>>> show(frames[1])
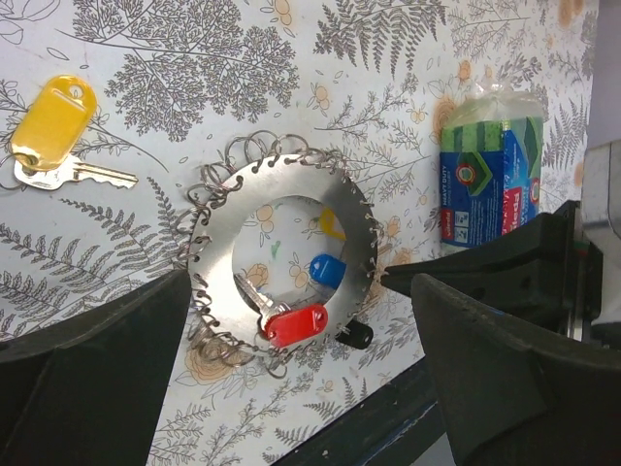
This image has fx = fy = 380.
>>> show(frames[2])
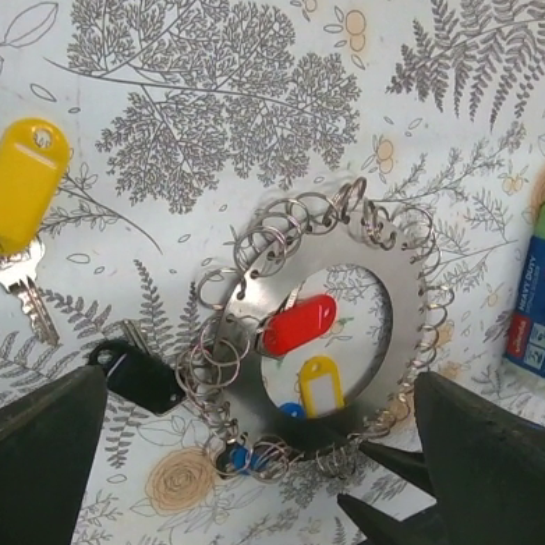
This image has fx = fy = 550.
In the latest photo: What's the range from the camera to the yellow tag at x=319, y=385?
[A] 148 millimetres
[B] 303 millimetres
[B] 303 millimetres
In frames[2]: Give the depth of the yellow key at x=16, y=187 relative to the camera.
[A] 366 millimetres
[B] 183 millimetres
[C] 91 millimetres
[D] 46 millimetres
[B] 183 millimetres
